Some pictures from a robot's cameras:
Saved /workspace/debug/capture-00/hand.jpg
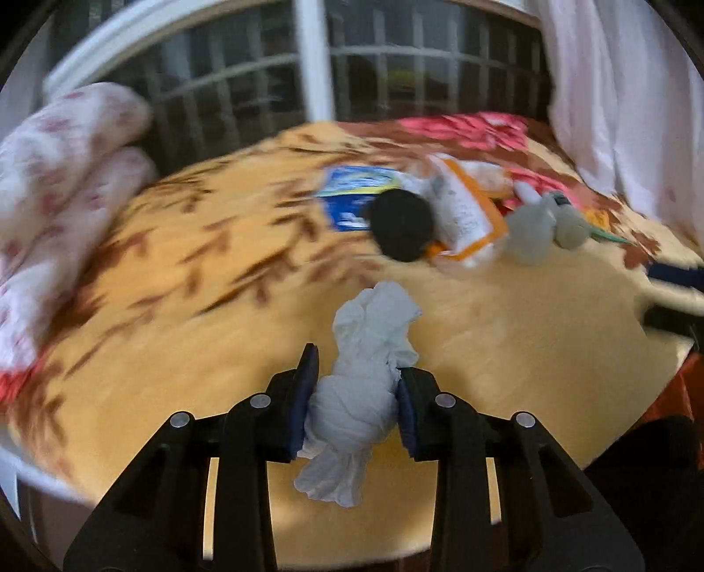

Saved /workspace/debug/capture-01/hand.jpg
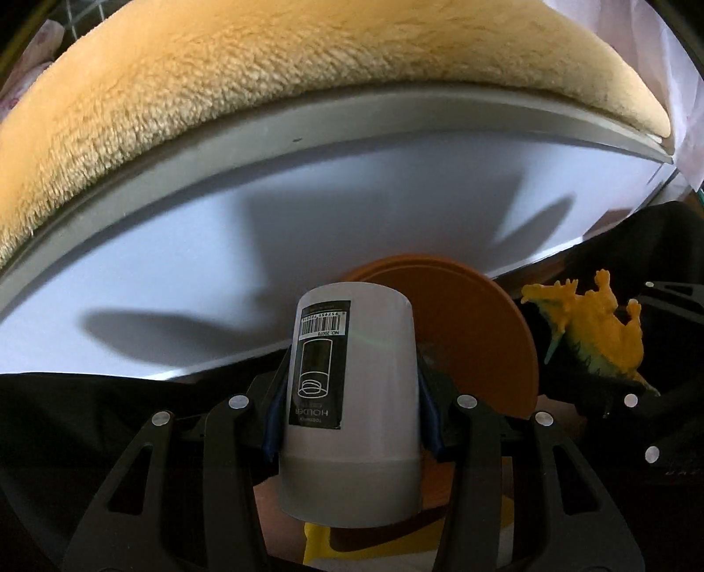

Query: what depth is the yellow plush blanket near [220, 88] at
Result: 0.052 meters
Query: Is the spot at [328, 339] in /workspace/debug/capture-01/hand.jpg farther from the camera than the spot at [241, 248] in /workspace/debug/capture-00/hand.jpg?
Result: no
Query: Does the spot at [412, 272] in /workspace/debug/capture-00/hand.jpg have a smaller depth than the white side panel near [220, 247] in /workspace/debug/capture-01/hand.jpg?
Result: no
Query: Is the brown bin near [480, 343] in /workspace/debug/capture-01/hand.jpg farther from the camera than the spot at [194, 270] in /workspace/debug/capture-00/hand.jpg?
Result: yes
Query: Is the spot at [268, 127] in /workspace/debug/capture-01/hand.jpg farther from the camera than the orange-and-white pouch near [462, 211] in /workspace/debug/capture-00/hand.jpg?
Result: no
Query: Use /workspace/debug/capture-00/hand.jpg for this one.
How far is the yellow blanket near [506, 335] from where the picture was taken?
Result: 0.155 meters
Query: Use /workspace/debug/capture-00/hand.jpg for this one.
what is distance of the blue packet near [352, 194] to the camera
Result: 0.254 meters
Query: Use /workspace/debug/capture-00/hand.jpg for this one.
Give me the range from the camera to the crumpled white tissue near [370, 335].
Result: 0.102 meters
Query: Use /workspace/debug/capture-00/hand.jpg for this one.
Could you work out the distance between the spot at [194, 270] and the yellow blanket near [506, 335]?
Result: 0.289 meters
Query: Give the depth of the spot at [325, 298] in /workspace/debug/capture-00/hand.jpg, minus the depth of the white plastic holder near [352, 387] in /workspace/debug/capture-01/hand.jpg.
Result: 0.135 meters
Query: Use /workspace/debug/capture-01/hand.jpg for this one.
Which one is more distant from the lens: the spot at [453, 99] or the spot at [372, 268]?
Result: the spot at [372, 268]
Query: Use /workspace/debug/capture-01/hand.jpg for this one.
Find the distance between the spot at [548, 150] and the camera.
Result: 0.164 meters
